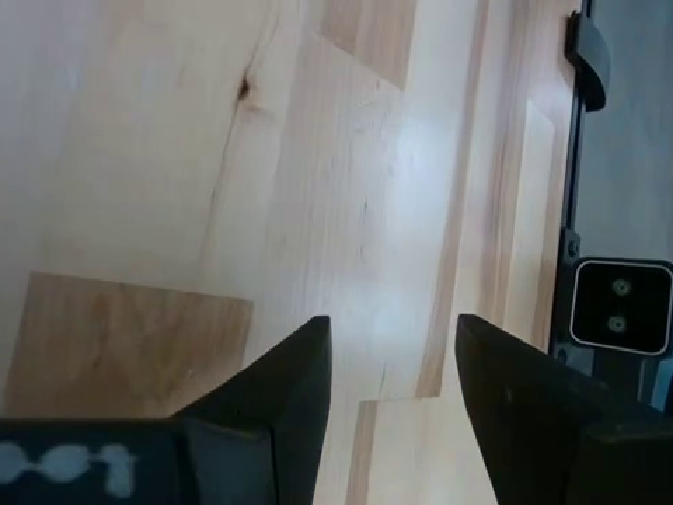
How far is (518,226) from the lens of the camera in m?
0.210

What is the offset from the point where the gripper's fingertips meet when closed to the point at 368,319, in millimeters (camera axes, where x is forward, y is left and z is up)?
(33, 5, -1)

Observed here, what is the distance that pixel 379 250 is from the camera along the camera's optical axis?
145 mm

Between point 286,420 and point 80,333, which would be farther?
point 80,333

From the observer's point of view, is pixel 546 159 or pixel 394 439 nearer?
pixel 394 439

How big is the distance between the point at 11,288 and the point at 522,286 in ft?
0.647

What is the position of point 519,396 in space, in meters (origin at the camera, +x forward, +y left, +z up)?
(0.072, -0.030, -0.024)

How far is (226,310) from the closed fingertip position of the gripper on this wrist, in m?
0.042

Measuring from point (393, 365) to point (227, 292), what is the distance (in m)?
0.067

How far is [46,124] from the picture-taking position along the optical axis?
0.084 meters

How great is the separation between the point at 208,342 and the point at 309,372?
3.9 centimetres

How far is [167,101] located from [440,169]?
10.1 centimetres

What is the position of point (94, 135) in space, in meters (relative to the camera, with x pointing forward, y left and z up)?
(0.089, 0.046, 0.023)

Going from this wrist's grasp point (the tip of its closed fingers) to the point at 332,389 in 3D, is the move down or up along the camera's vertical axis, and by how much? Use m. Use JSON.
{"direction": "down", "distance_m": 0.020}

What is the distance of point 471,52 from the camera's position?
0.181m

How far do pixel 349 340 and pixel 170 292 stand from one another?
57 mm

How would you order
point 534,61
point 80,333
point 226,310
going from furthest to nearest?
point 534,61
point 226,310
point 80,333

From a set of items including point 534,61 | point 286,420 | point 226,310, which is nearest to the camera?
point 286,420

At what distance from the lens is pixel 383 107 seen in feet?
0.477

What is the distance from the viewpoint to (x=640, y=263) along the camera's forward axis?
21.3 cm

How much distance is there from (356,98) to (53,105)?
0.080m

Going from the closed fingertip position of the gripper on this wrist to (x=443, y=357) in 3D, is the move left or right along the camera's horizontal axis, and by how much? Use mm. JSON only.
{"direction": "right", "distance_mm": 25}

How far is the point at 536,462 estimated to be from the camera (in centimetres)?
6.8

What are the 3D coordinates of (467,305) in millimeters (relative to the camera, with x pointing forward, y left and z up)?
(181, -53, -21)

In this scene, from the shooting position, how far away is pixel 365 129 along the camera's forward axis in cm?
14.0

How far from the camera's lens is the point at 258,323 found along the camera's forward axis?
115 mm

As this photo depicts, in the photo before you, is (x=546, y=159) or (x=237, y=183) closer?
(x=237, y=183)
